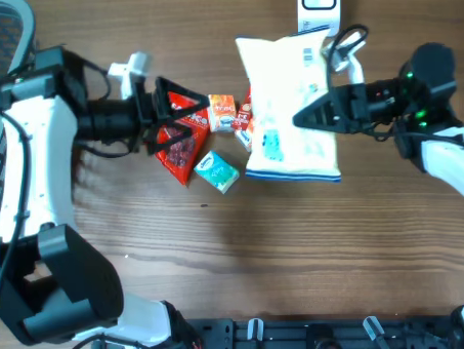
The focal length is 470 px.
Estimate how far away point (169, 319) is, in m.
0.687
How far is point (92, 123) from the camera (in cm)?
61.9
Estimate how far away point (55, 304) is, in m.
0.448
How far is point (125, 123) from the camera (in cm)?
64.0
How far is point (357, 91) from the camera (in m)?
0.629
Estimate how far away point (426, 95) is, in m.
0.604
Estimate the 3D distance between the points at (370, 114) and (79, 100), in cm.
37.0
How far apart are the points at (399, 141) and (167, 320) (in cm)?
42.6
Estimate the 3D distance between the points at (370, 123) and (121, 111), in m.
0.340
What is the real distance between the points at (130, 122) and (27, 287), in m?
0.257
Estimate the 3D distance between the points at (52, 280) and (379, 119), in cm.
45.4
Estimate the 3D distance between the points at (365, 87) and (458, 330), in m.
0.386
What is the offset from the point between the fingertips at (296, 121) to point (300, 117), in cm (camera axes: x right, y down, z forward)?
0.6, -0.5, -0.7
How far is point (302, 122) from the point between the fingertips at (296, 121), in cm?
1.1
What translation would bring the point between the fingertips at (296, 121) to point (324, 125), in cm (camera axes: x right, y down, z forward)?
3.9, 0.7, -0.9
